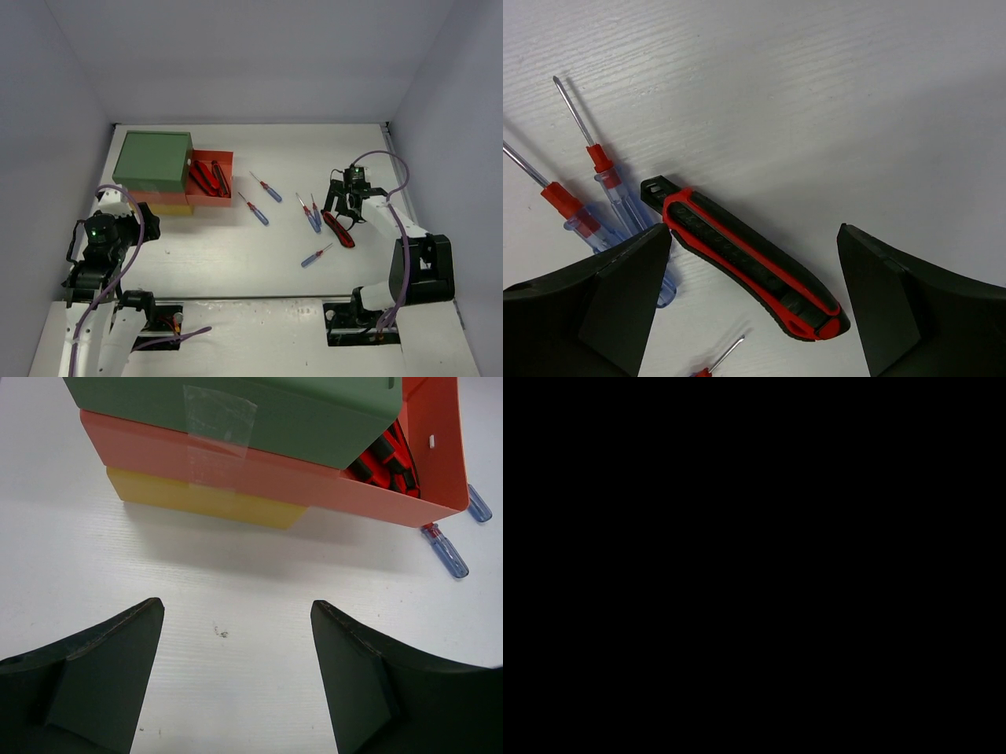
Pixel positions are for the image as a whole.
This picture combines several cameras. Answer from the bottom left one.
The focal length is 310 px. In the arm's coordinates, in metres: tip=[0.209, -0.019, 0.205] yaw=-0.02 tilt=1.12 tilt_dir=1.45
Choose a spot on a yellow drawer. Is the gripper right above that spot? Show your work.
Yellow drawer: at (205, 503)
Spot straight below the gripper: (207, 624)
Offset right in the image ≈ -0.009 m
Offset up in the image ≈ 0.125 m
Image right, in the arm's axes = (cos(yaw), sin(yaw)) = (cos(-0.02), sin(-0.02)) = (1.000, -0.020)
Image up, in the arm's axes = (-sin(yaw), cos(yaw)) = (0.020, 1.000)
Move = offset right · image right + offset up · image up = -0.009 · (1.000, -0.020) + 0.125 · (0.020, 1.000) = (-0.006, 0.125) m
New position = tip + move = (0.209, -0.019) + (-0.006, 0.125) = (0.203, 0.106) m
Distance to move = √((-0.006)² + 0.125²) = 0.125 m
Lined up (within 0.02 m)? 0.125 ≥ 0.02, so no
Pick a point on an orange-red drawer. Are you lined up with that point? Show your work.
Orange-red drawer: at (235, 476)
Spot straight below the gripper: (207, 624)
Offset right in the image ≈ 0.013 m
Offset up in the image ≈ 0.119 m
Image right, in the arm's axes = (cos(yaw), sin(yaw)) = (cos(-0.02), sin(-0.02)) = (1.000, -0.020)
Image up, in the arm's axes = (-sin(yaw), cos(yaw)) = (0.020, 1.000)
Move = offset right · image right + offset up · image up = 0.013 · (1.000, -0.020) + 0.119 · (0.020, 1.000) = (0.015, 0.119) m
New position = tip + move = (0.209, -0.019) + (0.015, 0.119) = (0.224, 0.100) m
Distance to move = √(0.015² + 0.119²) = 0.120 m
Lined up (within 0.02 m)? 0.120 ≥ 0.02, so no
